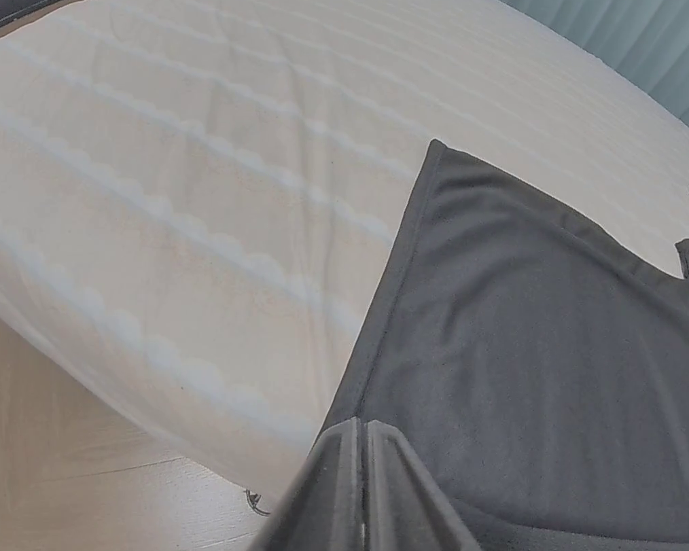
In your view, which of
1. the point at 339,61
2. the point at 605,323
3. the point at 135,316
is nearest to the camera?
the point at 135,316

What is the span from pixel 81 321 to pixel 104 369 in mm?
40

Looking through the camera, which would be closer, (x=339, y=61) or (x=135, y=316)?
(x=135, y=316)

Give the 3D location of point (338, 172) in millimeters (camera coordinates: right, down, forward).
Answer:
(-6, -84, 282)

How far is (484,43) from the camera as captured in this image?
0.573 m

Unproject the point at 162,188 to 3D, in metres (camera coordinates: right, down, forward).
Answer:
(-0.130, -0.060, 0.232)

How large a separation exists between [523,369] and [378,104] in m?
0.293

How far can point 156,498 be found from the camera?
458 millimetres

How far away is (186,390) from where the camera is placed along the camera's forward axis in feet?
0.615

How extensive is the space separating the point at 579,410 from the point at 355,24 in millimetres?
562

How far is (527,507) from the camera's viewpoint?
0.171 m

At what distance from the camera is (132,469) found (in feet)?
1.535

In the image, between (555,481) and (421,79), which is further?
(421,79)

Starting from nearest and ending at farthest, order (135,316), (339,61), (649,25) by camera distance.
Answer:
(135,316) → (339,61) → (649,25)

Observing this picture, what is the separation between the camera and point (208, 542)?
44.5 centimetres

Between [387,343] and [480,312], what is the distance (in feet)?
0.249

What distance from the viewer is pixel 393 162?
30.7 cm

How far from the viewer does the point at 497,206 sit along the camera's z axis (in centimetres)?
30.1

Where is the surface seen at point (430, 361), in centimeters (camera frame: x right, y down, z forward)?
(5.2, 5.3, 21.0)

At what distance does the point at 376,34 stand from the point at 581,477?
0.570 metres

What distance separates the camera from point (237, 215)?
23.6 cm

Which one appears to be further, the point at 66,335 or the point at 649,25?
the point at 649,25

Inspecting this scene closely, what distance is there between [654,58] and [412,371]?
5.948ft
